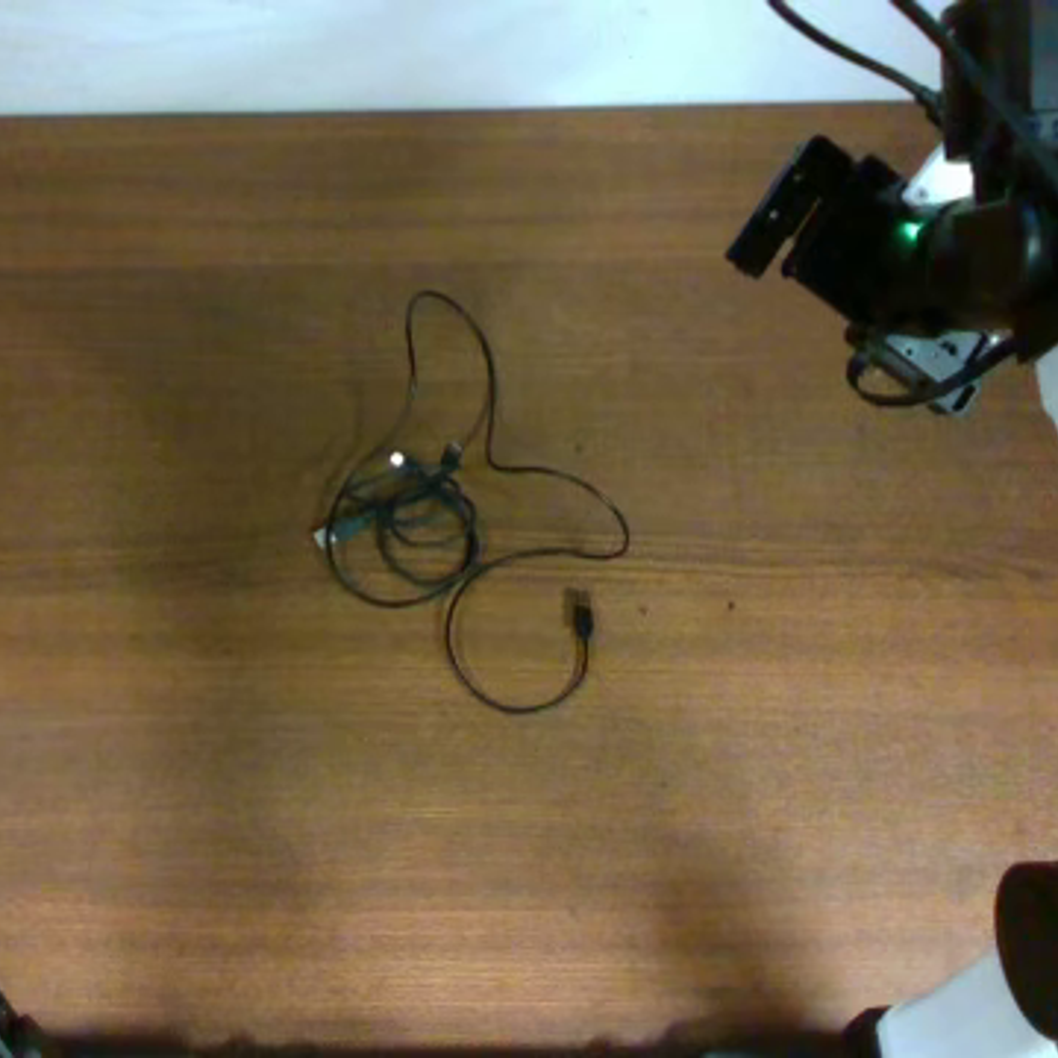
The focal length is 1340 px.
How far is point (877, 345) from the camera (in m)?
0.62
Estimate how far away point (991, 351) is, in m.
0.65
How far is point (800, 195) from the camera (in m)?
0.63
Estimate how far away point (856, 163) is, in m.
0.61
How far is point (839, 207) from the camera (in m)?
0.61
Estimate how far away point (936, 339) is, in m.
0.62
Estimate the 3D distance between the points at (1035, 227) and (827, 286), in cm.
16.3
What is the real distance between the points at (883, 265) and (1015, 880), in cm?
26.3
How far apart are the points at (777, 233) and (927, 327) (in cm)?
8.6
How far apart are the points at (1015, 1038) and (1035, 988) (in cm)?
7.6
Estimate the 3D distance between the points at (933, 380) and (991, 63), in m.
0.16
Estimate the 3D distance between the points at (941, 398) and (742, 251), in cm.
12.3
